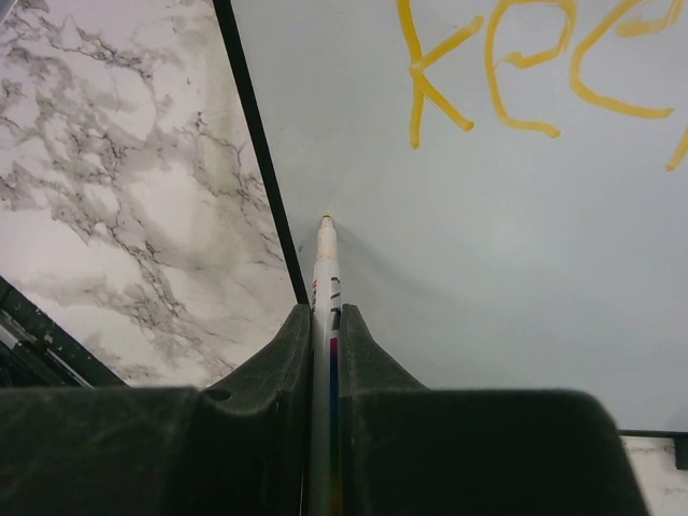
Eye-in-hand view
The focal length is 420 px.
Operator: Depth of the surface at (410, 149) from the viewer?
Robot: 6.5 in
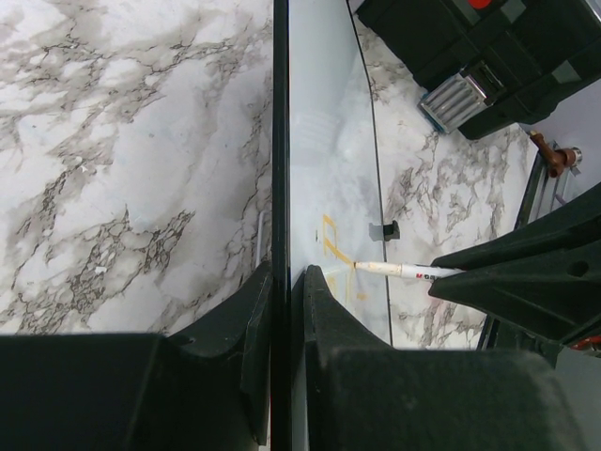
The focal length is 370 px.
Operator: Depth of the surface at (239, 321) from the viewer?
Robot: 3.5 in
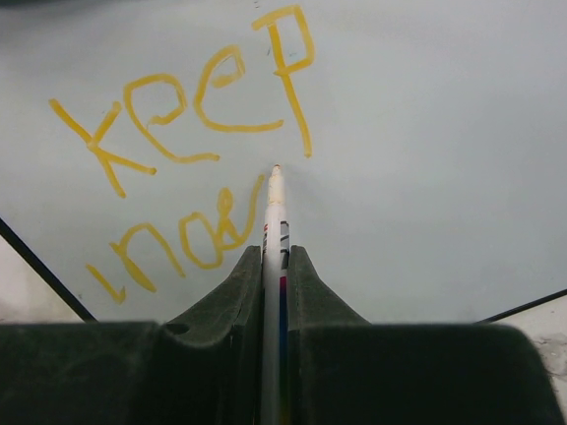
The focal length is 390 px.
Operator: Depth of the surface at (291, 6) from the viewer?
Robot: 6.1 in
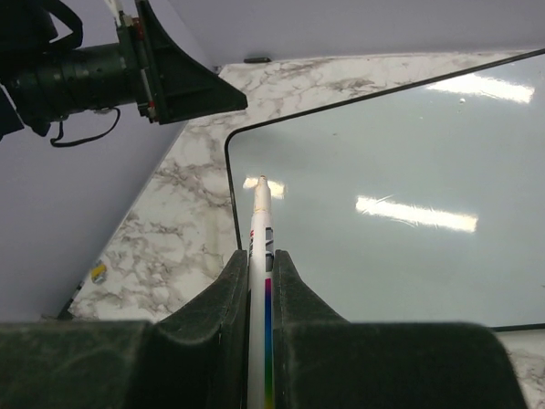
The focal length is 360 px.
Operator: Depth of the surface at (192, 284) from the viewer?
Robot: 24.7 in
